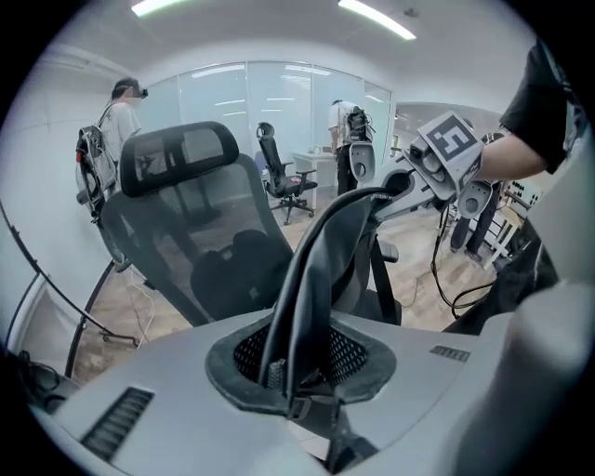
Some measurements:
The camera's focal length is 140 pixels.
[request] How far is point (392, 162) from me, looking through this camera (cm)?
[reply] 18.1 centimeters.
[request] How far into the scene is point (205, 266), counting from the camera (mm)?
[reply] 360 millimeters.
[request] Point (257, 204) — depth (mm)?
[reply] 507 millimeters.
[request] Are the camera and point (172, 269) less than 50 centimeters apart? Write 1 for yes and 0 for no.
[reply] 1
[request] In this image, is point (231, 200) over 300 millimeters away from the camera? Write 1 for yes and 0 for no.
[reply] 1
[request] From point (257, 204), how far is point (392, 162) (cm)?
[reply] 44.3 centimeters.
